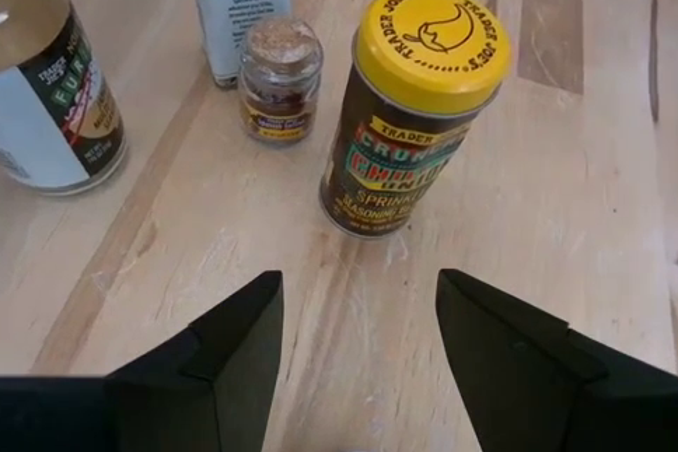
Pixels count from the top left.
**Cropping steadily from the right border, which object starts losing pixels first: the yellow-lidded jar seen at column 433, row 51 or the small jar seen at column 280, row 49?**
the yellow-lidded jar

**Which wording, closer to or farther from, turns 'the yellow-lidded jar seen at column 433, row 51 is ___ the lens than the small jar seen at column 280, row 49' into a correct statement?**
closer to

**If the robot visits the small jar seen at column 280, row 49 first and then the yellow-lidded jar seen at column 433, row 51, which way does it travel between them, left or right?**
right

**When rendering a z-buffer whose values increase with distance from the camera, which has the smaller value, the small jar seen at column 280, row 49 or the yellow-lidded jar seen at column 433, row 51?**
the yellow-lidded jar

